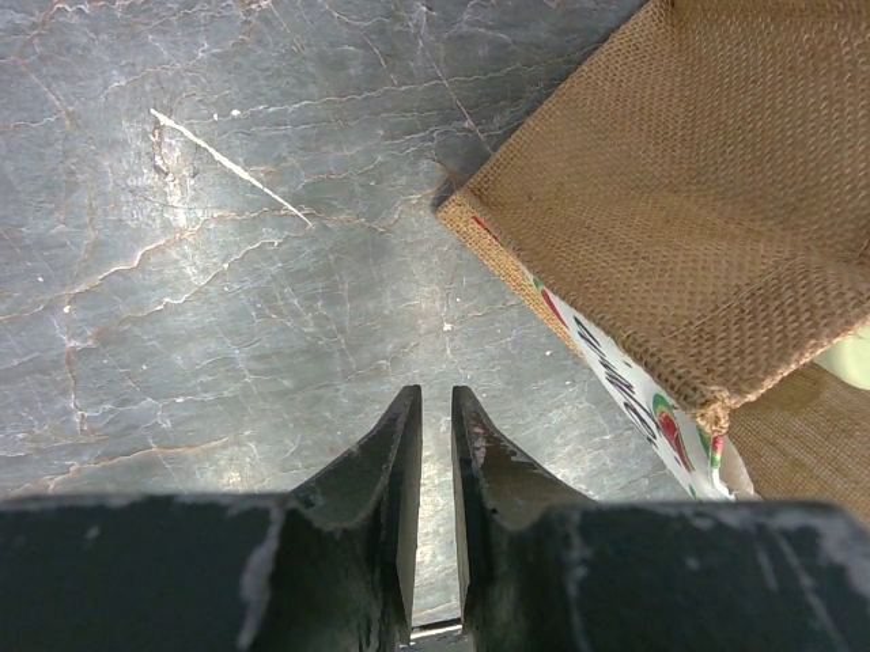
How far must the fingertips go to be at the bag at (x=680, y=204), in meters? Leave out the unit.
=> 0.098
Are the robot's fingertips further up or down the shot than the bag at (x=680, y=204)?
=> down
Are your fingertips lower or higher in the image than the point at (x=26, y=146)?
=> lower
